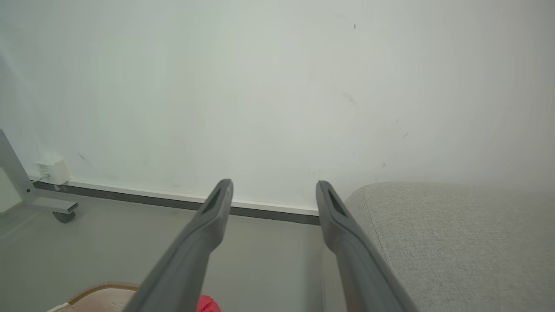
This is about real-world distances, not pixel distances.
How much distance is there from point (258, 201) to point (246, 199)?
44 millimetres

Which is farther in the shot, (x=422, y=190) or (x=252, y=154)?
(x=252, y=154)

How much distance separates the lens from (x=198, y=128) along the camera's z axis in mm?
637

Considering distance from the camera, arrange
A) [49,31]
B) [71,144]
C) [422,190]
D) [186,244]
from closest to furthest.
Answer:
[186,244], [422,190], [49,31], [71,144]

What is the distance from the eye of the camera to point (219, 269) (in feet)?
1.95

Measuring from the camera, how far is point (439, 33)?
1.439 feet

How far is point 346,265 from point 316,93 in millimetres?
531

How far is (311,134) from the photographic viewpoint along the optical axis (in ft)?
1.96

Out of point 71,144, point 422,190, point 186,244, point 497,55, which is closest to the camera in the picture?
point 186,244

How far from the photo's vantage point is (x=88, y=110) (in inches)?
25.88

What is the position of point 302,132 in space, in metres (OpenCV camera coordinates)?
(0.072, -0.114, 0.597)

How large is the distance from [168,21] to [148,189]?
562mm

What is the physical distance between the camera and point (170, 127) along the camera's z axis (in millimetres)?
647

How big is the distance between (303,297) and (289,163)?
37.0cm

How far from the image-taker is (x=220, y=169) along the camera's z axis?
69.9 cm

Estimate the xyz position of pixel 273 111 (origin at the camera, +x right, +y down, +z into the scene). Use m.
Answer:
(-0.009, -0.167, 0.580)

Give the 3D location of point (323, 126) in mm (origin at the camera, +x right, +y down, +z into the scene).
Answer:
(126, -126, 580)

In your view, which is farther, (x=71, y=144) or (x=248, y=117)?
(x=71, y=144)

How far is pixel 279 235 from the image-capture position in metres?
0.71

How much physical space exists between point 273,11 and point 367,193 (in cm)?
44.3

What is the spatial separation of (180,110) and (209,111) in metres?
0.09

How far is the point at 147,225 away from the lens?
0.72 metres

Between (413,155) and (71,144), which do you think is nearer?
(413,155)
